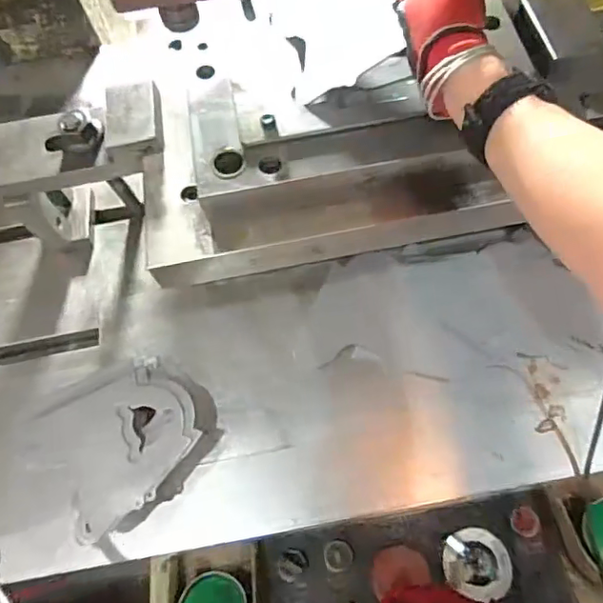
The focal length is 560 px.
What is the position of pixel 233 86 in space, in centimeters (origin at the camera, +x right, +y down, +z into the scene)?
(-6.2, -19.8, 50.0)

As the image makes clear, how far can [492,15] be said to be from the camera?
0.519 m

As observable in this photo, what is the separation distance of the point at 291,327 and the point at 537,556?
0.342 metres

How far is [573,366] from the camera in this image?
56.9 centimetres

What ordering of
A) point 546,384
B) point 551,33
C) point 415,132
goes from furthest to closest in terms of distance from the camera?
point 546,384, point 551,33, point 415,132

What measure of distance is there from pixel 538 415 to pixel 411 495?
0.496 ft

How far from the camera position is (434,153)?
1.502 feet

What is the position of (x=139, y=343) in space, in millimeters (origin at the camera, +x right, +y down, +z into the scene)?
(-179, 45, 625)

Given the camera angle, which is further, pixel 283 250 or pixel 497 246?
pixel 497 246

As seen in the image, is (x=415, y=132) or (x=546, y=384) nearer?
(x=415, y=132)

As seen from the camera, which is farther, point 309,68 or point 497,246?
point 497,246

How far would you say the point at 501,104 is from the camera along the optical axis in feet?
1.132

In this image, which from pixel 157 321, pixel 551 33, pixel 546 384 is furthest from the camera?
pixel 157 321

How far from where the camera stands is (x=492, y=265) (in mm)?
581

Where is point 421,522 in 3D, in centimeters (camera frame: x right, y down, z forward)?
(12.8, 23.3, 60.3)

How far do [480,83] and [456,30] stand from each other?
0.163 feet

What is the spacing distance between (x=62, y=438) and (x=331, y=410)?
0.867 ft

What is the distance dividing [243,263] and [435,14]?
0.858 feet

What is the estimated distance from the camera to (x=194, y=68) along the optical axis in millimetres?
522

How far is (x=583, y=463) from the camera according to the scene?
53.4cm

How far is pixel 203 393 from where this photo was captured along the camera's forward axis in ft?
1.962

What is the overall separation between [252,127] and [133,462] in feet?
1.065

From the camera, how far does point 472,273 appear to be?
1.913 ft
